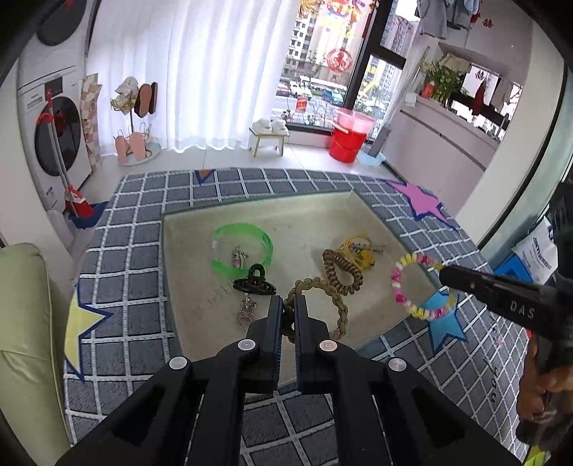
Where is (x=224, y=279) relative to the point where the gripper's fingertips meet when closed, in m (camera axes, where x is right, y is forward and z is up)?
(-0.067, 0.092, -0.001)

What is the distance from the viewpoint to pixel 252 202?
27.8 cm

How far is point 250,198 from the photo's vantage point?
277 mm

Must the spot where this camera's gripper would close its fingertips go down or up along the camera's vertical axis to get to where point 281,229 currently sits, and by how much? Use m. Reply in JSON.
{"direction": "up", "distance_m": 0.055}

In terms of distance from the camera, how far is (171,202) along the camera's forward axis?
0.290 metres

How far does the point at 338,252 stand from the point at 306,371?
0.216 metres

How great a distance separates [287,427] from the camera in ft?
0.453

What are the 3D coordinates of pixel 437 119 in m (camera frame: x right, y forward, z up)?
(1.220, 1.290, 1.030)

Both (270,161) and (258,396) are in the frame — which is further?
(270,161)

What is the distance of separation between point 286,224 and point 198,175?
0.182 m

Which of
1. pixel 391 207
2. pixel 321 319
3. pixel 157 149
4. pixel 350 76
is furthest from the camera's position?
pixel 350 76

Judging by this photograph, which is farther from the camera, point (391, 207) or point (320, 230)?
point (391, 207)

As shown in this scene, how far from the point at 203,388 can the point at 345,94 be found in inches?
88.44

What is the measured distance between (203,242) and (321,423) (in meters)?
0.230

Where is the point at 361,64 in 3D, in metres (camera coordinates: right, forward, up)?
(0.659, 1.417, 1.626)

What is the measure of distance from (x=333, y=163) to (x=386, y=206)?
1.563m

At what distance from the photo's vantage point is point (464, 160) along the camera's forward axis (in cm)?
114.0

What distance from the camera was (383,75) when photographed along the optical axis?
153.4cm

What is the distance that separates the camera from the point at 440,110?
1.224 metres

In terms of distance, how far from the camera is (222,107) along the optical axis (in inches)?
54.75

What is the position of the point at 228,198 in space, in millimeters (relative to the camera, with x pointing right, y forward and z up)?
(-91, 320, 70)

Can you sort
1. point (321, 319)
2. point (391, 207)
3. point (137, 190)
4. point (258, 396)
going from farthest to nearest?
point (391, 207) → point (137, 190) → point (321, 319) → point (258, 396)

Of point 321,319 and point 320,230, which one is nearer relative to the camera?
point 321,319

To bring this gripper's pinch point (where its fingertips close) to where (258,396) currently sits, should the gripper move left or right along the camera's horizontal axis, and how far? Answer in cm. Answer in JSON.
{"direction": "left", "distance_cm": 2.6}

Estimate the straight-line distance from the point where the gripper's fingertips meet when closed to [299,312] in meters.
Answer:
0.029

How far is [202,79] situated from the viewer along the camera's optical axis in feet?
3.826

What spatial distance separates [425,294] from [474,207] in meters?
1.372
